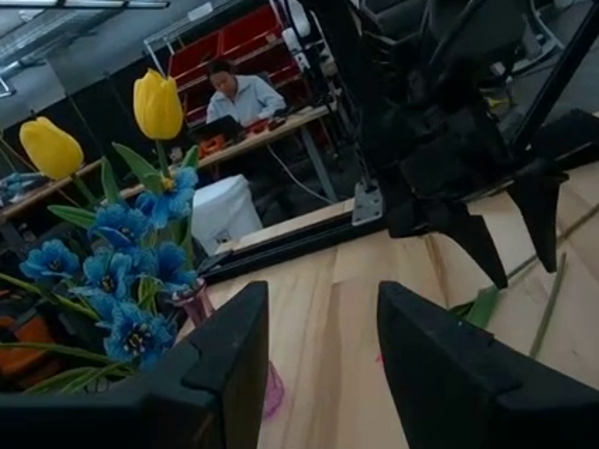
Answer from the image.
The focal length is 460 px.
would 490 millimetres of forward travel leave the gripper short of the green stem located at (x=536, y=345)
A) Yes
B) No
B)
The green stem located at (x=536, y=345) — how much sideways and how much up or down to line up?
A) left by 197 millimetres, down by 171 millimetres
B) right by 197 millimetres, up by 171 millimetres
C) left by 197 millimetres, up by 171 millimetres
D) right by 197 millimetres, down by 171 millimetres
D)
